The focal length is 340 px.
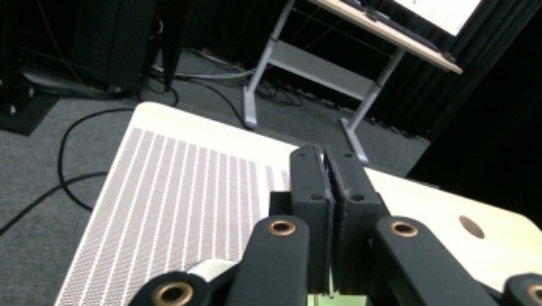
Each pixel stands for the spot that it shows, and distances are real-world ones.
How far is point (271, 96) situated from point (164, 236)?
6.743 feet

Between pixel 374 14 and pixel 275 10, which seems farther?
pixel 275 10

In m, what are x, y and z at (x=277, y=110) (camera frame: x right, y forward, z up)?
(0.043, 2.173, 0.275)

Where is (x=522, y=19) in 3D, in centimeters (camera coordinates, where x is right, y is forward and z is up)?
(174.5, 222.8, 92.8)

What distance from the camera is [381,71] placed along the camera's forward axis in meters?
2.336

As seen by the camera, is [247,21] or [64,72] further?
[247,21]

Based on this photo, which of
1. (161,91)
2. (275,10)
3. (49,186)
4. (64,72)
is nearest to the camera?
(49,186)

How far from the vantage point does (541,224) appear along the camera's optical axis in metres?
1.444

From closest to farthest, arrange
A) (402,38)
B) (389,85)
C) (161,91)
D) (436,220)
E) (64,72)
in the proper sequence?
(436,220)
(64,72)
(402,38)
(161,91)
(389,85)

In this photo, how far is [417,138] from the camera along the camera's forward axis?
2.822 m

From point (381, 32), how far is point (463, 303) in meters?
1.706

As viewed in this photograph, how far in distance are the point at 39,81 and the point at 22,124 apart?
0.888 feet

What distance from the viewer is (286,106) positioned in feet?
7.462

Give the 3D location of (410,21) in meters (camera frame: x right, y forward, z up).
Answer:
(0.861, 2.037, 0.818)

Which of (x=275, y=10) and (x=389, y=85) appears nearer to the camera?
(x=275, y=10)

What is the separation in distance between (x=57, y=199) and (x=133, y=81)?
0.647 m

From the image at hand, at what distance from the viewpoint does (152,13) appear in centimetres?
134.6

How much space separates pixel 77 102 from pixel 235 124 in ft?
2.382

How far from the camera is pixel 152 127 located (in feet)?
1.360

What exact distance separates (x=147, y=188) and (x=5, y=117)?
1.179 meters

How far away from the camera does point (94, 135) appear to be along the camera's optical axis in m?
1.334

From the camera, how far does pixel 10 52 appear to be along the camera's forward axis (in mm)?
1170

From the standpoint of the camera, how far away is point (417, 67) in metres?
2.420
